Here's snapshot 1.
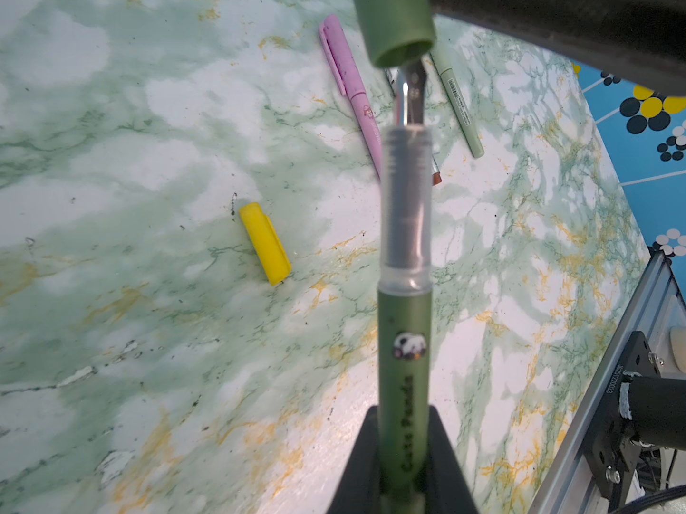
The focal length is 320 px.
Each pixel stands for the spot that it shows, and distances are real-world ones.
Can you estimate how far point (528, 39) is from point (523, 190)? Around 29.9 cm
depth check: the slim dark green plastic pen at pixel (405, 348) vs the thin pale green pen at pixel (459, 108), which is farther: The thin pale green pen
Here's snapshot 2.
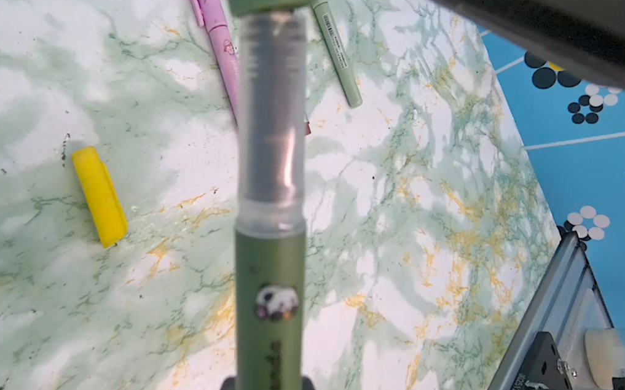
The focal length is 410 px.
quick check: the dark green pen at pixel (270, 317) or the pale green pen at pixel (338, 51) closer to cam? The dark green pen
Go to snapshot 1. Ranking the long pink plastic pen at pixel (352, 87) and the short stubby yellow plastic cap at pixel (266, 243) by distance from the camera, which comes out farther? The long pink plastic pen
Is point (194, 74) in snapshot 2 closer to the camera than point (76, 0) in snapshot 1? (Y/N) N
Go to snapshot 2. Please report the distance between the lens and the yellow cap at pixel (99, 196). Around 17.1 cm
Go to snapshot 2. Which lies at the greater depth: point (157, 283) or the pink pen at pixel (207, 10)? The pink pen at pixel (207, 10)
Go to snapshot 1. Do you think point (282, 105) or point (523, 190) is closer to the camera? Point (282, 105)
